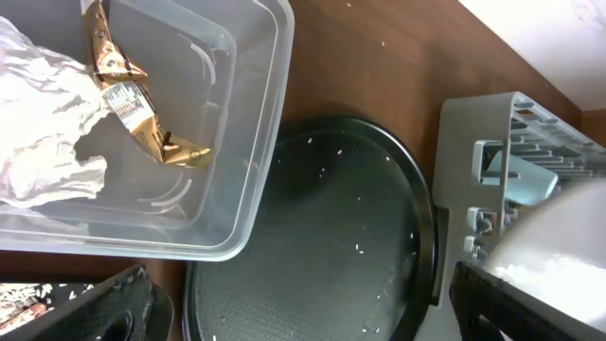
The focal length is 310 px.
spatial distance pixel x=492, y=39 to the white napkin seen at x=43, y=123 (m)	0.697
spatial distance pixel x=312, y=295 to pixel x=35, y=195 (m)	0.277
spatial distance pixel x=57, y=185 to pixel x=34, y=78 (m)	0.070
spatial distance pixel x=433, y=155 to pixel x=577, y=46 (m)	0.414
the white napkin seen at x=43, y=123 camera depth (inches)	7.8
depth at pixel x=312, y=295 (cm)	35.9
